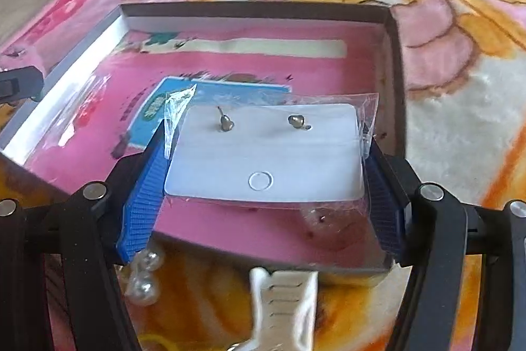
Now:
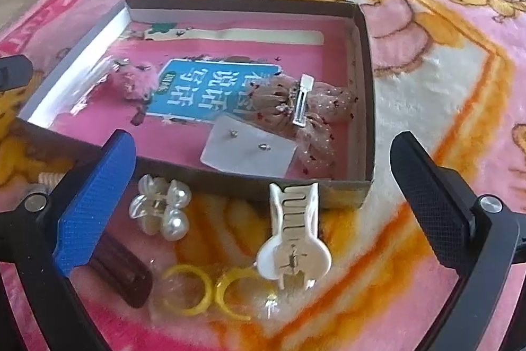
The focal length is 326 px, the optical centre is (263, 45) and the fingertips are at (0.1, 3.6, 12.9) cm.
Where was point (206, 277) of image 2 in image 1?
out of view
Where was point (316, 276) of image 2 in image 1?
out of view
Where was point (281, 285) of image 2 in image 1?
out of view
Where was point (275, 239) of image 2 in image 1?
[251, 342]
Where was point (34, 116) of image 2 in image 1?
[10, 146]
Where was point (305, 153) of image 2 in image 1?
[312, 213]
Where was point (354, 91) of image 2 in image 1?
[382, 120]
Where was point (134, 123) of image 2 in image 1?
[115, 156]
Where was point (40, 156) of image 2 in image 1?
[19, 187]
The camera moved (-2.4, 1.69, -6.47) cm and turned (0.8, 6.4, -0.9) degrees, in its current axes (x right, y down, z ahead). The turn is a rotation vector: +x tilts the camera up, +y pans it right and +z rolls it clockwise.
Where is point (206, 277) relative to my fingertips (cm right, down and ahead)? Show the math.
In image 1: out of view, so can't triangulate
Depth ≈ 16.8 cm
Right of the camera ≈ -3.6 cm
Down from the camera ≈ 14.9 cm
Offset = (right, down, depth) - fingertips = (-3.6, 14.9, 16.8) - (0.1, 3.6, 12.9) = (-3.7, 11.3, 3.9) cm
Would closing now pinch that exact spot? no
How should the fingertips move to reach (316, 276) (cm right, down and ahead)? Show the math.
In image 1: out of view, so can't triangulate
Depth ≈ 14.5 cm
Right of the camera ≈ 2.9 cm
Down from the camera ≈ 12.8 cm
Offset = (right, down, depth) - fingertips = (2.9, 12.8, 14.5) - (0.1, 3.6, 12.9) = (2.8, 9.2, 1.6) cm
Would closing now pinch that exact spot? no
